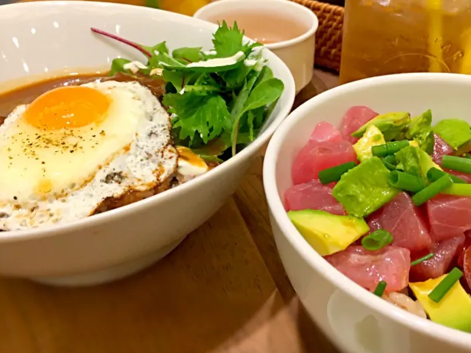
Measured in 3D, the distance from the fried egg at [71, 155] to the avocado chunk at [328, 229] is 12.0 cm.
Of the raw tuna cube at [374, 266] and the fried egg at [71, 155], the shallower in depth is the raw tuna cube.
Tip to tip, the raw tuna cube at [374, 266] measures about 3.1 cm.
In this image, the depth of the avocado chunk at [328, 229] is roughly 29.3 cm.
